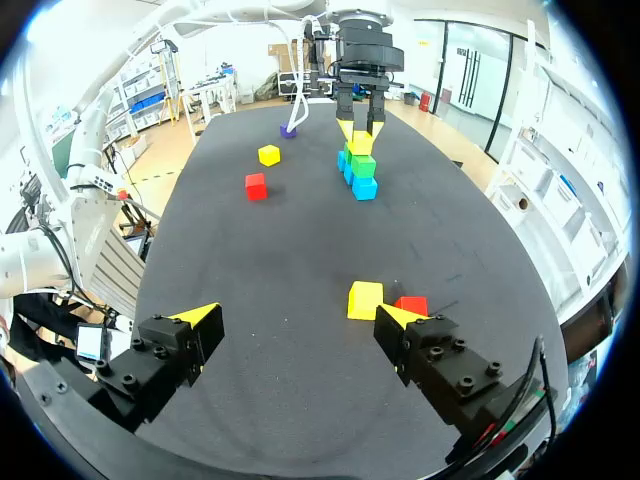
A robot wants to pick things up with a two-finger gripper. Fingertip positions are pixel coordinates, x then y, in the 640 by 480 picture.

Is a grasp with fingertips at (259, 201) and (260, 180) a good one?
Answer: Yes

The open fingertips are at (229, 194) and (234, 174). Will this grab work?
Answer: No

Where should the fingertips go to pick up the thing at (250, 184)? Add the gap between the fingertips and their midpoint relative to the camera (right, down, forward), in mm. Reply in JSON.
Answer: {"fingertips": [[242, 193], [271, 188]], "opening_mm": 49, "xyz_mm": [-81, -69, 334]}

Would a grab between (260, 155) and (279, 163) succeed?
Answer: Yes

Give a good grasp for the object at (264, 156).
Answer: [[256, 164], [283, 154]]

